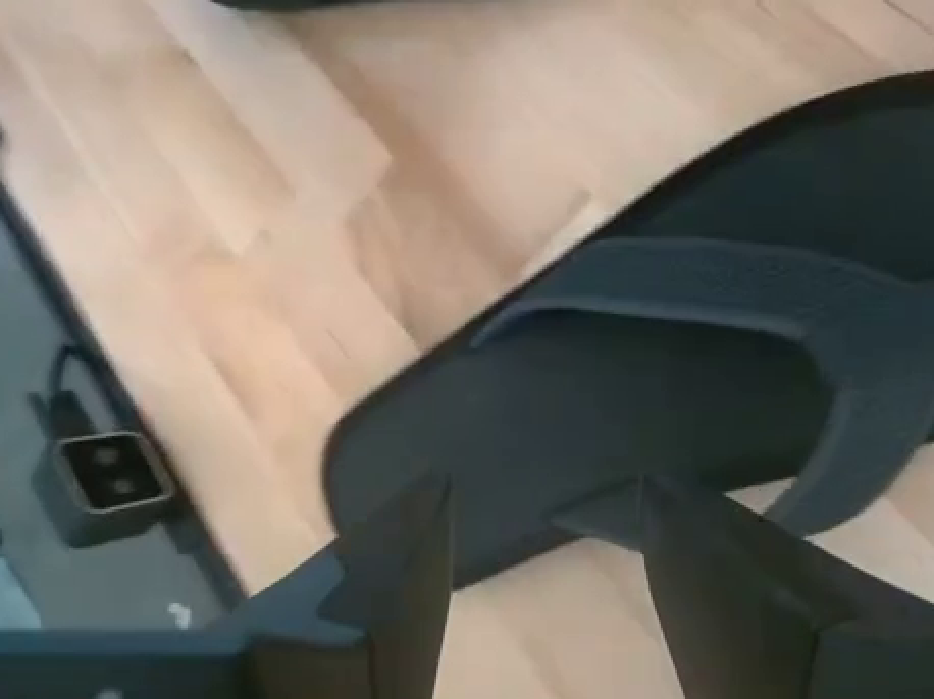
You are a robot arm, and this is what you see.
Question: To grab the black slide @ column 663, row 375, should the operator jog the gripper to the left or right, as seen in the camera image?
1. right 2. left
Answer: 1

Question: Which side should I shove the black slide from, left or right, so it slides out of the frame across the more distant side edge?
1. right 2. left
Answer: 1

